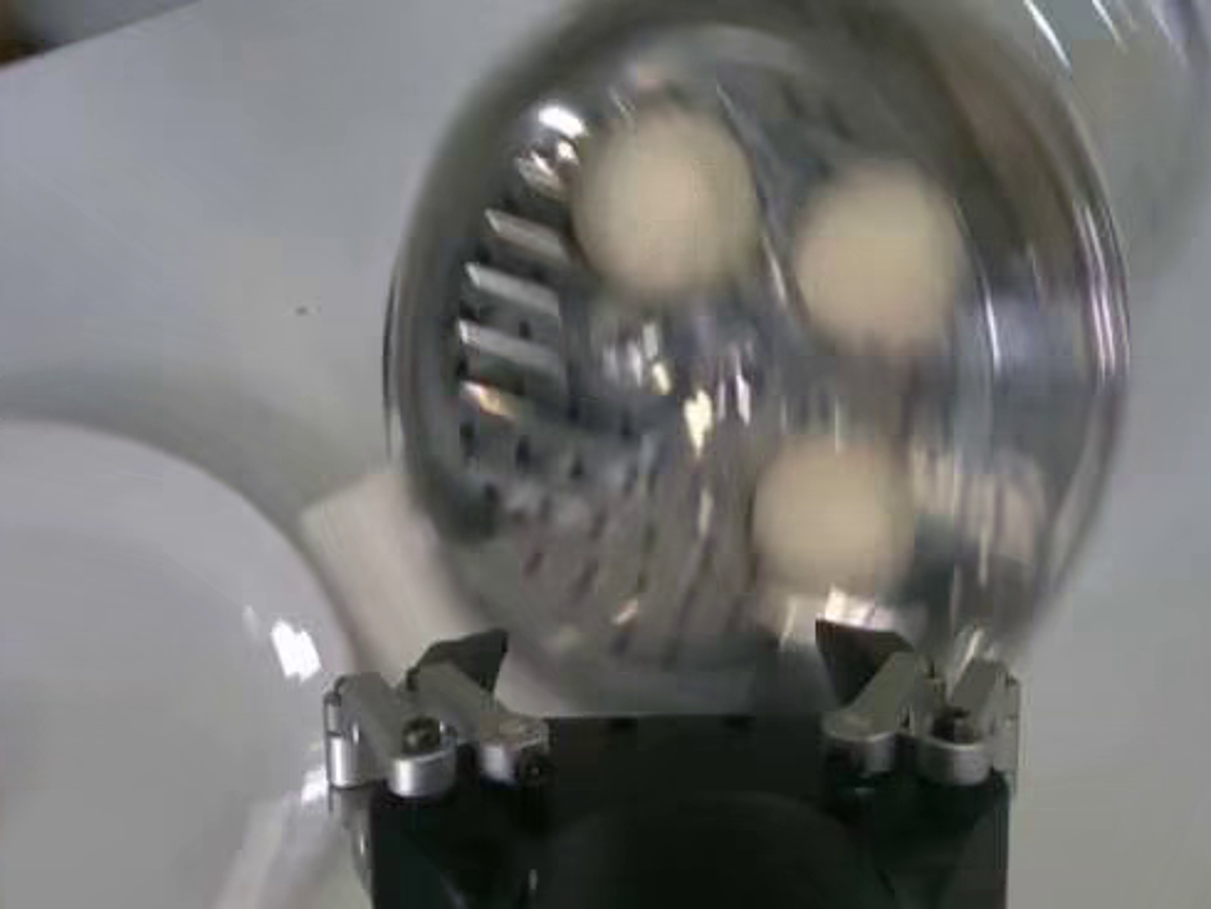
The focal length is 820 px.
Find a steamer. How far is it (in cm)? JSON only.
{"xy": [493, 322], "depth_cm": 33.2}
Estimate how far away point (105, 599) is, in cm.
42.4
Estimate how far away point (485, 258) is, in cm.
32.9
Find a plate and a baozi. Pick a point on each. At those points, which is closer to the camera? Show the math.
Plate: pixel (72, 618), depth ≈ 42.2 cm
Baozi: pixel (668, 193), depth ≈ 31.5 cm
Depths: 31.5 < 42.2
Closer to the camera: baozi
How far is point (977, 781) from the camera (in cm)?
15.2
